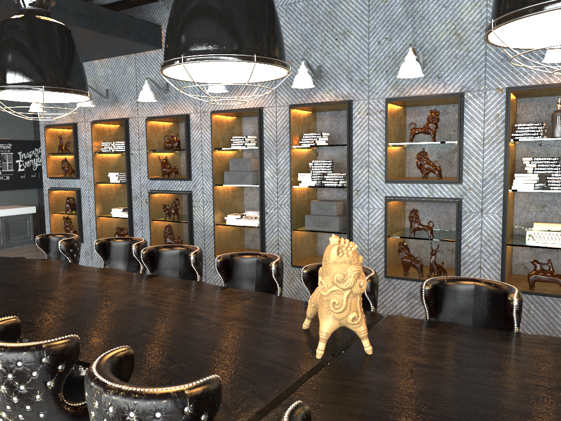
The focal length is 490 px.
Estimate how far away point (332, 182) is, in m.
5.359
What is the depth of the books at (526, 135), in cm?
439.3
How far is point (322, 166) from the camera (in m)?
5.457
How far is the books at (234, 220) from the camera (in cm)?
612.1
